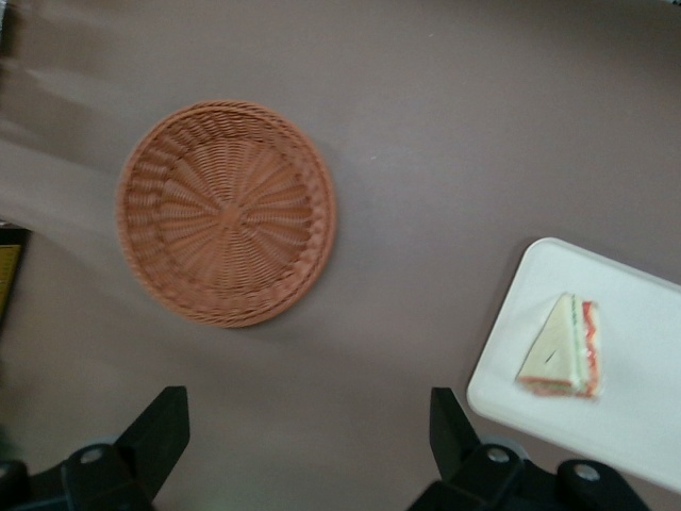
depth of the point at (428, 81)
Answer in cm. ~56.5 cm
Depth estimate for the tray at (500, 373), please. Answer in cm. ~57.7 cm
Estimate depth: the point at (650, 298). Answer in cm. ~56.2 cm
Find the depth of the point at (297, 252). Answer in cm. ~56.8 cm
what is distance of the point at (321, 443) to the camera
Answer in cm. ~59.8 cm
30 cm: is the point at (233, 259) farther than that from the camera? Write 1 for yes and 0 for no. 1
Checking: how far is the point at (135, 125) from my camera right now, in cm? ~58.7 cm
